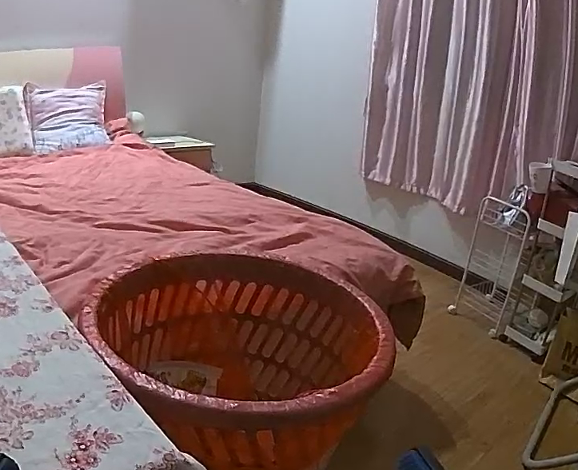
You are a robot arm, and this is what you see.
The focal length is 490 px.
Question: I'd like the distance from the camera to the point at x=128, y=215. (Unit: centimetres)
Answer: 143.8 centimetres

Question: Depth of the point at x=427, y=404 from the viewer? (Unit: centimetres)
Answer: 149.9 centimetres

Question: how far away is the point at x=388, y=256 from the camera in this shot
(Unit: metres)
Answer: 1.393 metres

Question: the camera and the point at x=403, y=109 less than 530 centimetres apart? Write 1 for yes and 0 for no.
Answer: 1

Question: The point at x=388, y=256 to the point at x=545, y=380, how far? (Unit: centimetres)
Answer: 93.4 centimetres

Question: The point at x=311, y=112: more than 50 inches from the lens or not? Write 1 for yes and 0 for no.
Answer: 1

